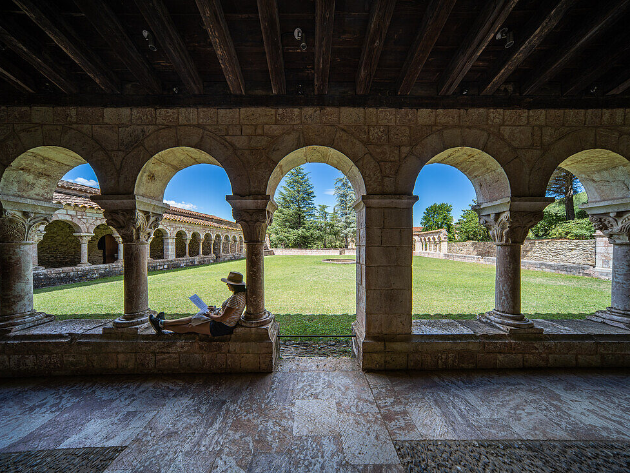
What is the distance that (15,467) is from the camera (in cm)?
188

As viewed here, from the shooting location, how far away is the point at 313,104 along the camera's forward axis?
2.99 metres

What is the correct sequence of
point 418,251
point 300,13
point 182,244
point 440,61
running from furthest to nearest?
point 418,251 > point 182,244 > point 440,61 > point 300,13

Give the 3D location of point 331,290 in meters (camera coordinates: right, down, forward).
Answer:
(0.52, 1.59, 7.30)

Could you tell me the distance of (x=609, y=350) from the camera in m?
2.87

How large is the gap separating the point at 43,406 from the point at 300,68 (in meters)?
4.38

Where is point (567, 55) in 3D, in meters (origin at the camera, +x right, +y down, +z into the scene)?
(2.41, -1.72, 2.23)

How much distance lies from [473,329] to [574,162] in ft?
9.00

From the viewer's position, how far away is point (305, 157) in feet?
12.0

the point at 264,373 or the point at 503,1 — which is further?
the point at 264,373

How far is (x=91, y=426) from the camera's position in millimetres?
2256

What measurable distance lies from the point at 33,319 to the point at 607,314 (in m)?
7.72

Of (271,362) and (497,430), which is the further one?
(271,362)

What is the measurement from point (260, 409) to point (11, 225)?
3.80m

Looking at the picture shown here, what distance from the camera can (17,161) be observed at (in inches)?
125

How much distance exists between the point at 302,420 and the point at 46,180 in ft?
14.8

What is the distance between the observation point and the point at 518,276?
3097 millimetres

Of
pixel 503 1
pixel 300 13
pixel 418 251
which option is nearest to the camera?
pixel 503 1

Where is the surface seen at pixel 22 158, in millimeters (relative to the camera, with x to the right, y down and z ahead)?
(-3537, -947, 3188)

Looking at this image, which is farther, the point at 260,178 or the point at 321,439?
the point at 260,178

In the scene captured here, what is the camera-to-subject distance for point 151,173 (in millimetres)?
3346

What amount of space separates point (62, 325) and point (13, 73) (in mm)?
2975

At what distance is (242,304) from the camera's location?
9.98 ft
